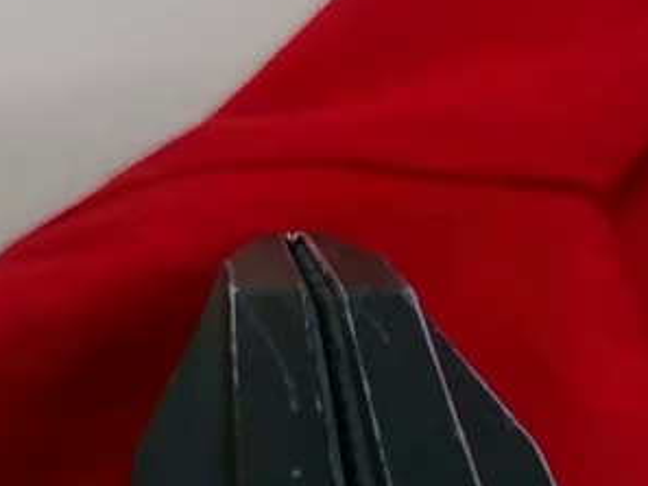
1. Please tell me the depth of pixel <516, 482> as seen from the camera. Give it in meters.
0.064 meters
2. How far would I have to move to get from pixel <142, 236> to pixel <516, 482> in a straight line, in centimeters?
5.5 centimeters
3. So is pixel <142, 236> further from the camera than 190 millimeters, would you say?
No
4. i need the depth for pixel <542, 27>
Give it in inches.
5.3 inches
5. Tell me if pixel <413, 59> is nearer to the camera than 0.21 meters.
Yes
